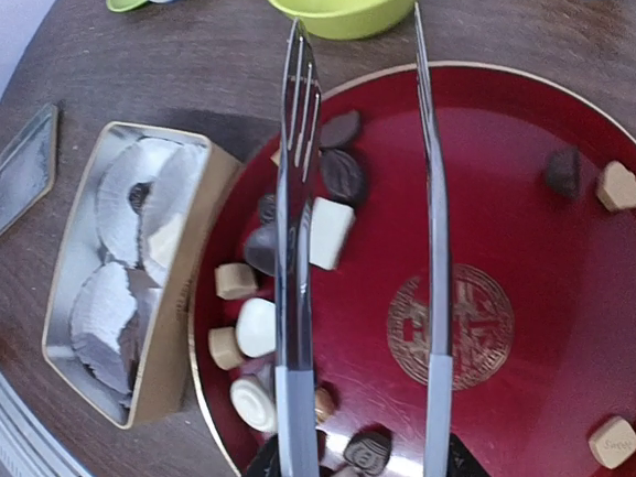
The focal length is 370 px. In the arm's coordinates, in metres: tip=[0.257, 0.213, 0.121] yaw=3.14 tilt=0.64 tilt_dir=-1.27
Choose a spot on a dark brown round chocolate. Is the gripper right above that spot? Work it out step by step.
Dark brown round chocolate: at (342, 172)
Where the gripper would land: (406, 386)
Gap right in the image: about -0.031 m
Gap up in the image: about 0.120 m
Image right, in the arm's axes = (cos(yaw), sin(yaw)) = (cos(3.14), sin(3.14)) = (-1.000, 0.002)
Image up, in the arm's axes = (-sin(yaw), cos(yaw)) = (-0.002, -1.000)
Move = gap right * image right + gap up * image up = -0.031 * (-1.000, 0.002) + 0.120 * (-0.002, -1.000) = (0.031, -0.120) m
Goal = tip + move = (0.257, 0.213) + (0.031, -0.120) = (0.288, 0.093) m
Distance to move = sqrt(0.031^2 + (-0.120)^2) = 0.124 m
Lined up (within 0.02 m)? 0.124 >= 0.02, so no
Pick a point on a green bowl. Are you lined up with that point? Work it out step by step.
Green bowl: at (334, 14)
Where the gripper would land: (406, 386)
Gap right in the image: about -0.026 m
Gap up in the image: about 0.212 m
Image right, in the arm's axes = (cos(yaw), sin(yaw)) = (cos(3.14), sin(3.14)) = (-1.000, 0.002)
Image up, in the arm's axes = (-sin(yaw), cos(yaw)) = (-0.002, -1.000)
Move = gap right * image right + gap up * image up = -0.026 * (-1.000, 0.002) + 0.212 * (-0.002, -1.000) = (0.026, -0.212) m
Goal = tip + move = (0.257, 0.213) + (0.026, -0.212) = (0.283, 0.001) m
Distance to move = sqrt(0.026^2 + (-0.212)^2) = 0.214 m
Lined up (within 0.02 m)? 0.214 >= 0.02, so no
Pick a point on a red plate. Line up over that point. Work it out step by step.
Red plate: at (579, 299)
Where the gripper would land: (406, 386)
Gap right in the image: about 0.100 m
Gap up in the image: about 0.043 m
Image right, in the arm's axes = (cos(yaw), sin(yaw)) = (cos(3.14), sin(3.14)) = (-1.000, 0.002)
Image up, in the arm's axes = (-sin(yaw), cos(yaw)) = (-0.002, -1.000)
Move = gap right * image right + gap up * image up = 0.100 * (-1.000, 0.002) + 0.043 * (-0.002, -1.000) = (-0.100, -0.043) m
Goal = tip + move = (0.257, 0.213) + (-0.100, -0.043) = (0.157, 0.170) m
Distance to move = sqrt((-0.100)^2 + (-0.043)^2) = 0.109 m
Lined up already (within 0.02 m)? 0.109 >= 0.02, so no
